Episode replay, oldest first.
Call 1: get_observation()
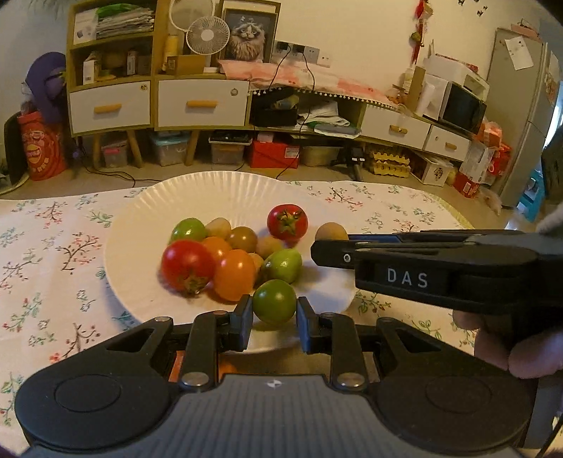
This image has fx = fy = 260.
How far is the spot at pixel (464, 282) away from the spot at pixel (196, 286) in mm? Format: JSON {"result_mm": 158}
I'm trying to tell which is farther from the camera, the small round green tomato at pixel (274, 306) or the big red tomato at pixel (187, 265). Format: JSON {"result": "big red tomato"}
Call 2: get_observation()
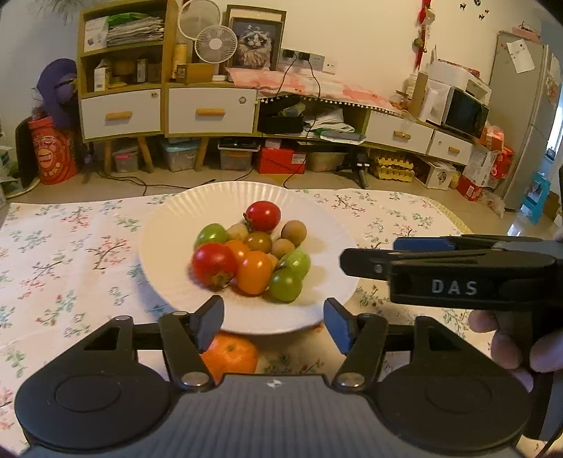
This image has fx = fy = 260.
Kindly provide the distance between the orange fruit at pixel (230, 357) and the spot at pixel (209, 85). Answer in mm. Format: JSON {"result_mm": 1031}
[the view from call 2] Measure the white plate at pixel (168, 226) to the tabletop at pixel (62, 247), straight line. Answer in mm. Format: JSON {"result_mm": 154}
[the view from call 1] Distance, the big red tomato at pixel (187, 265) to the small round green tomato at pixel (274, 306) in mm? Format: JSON {"result_mm": 70}
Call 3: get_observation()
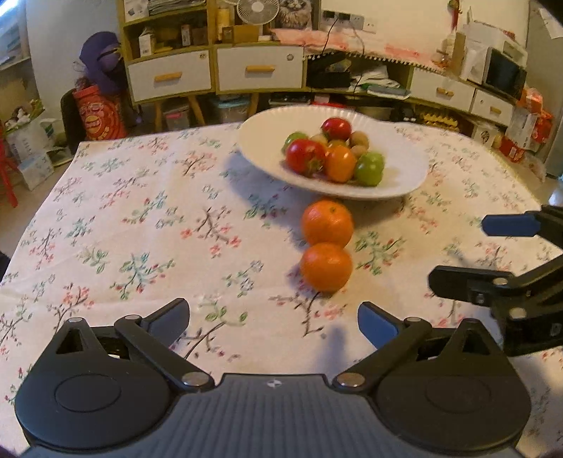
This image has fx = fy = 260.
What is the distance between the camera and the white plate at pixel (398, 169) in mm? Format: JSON {"result_mm": 268}
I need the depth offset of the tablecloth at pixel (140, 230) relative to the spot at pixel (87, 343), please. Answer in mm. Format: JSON {"result_mm": 165}
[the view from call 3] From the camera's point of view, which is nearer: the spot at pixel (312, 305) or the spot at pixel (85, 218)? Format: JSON {"result": "spot at pixel (312, 305)"}
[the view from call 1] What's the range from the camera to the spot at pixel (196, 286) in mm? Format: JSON {"result_mm": 172}
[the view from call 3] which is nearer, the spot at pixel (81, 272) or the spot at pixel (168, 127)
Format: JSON {"result": "spot at pixel (81, 272)"}
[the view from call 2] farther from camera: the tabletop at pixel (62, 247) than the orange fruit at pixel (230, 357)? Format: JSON {"result": true}
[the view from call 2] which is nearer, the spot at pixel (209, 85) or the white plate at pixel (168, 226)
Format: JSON {"result": "white plate at pixel (168, 226)"}
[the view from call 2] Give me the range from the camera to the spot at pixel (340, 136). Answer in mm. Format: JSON {"result_mm": 1161}
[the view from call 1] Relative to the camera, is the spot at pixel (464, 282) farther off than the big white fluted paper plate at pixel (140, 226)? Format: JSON {"result": false}
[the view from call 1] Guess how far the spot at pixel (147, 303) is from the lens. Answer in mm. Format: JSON {"result_mm": 150}
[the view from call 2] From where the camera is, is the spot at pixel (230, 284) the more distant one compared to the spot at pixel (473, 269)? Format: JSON {"result": true}
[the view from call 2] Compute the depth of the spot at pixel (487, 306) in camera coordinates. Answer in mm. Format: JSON {"result_mm": 80}
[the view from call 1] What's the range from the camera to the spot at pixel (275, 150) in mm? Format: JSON {"result_mm": 1147}
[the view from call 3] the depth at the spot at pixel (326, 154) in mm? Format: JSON {"result_mm": 253}
